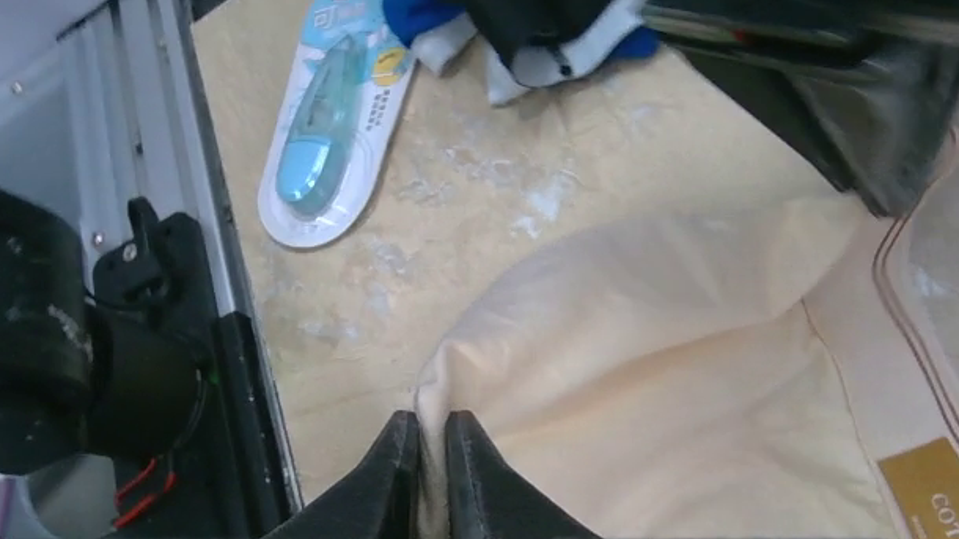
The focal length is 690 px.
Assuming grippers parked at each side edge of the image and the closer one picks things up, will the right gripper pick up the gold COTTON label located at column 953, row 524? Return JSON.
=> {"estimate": "yes"}
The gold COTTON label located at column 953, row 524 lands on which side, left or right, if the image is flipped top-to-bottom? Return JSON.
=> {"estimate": "right"}
